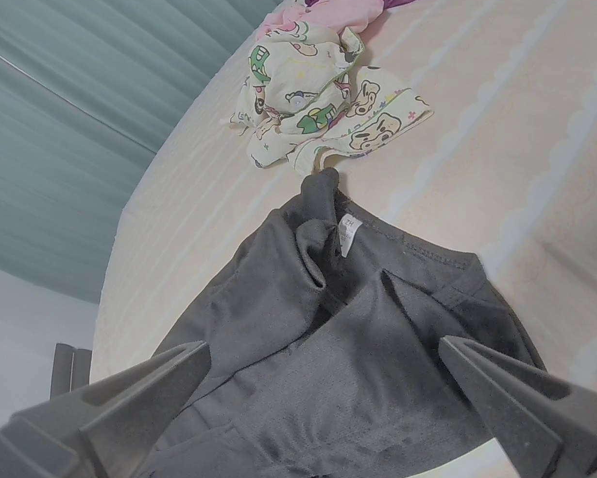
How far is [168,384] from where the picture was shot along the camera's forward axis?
2.67 inches

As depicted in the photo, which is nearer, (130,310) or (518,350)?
(518,350)

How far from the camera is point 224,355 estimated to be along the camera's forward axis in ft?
0.735

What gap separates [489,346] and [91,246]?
7.726ft

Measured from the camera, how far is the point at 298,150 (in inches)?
10.13

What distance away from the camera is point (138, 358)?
0.402 m

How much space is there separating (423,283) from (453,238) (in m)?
0.035

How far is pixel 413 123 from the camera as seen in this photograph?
7.44 inches

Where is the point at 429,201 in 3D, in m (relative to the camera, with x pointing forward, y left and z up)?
(0.159, -0.090, 0.025)

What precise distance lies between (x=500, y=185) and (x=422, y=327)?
10.0cm

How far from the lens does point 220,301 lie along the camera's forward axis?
245mm

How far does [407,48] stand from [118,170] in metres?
1.804

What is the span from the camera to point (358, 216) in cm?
19.3

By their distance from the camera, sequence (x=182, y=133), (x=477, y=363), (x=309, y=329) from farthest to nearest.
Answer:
(x=182, y=133)
(x=309, y=329)
(x=477, y=363)

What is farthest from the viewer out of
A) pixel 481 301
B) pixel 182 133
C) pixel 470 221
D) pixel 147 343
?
pixel 182 133

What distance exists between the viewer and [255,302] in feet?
0.691

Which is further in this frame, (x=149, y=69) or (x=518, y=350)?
(x=149, y=69)

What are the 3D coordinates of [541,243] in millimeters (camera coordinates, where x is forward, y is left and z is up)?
(101, -131, -5)

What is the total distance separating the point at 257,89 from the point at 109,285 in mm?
944

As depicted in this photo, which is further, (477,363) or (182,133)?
(182,133)

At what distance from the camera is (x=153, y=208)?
27.47 inches

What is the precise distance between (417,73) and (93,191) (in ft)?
6.488

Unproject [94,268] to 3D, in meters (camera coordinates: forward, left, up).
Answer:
(1.822, 1.731, -0.273)
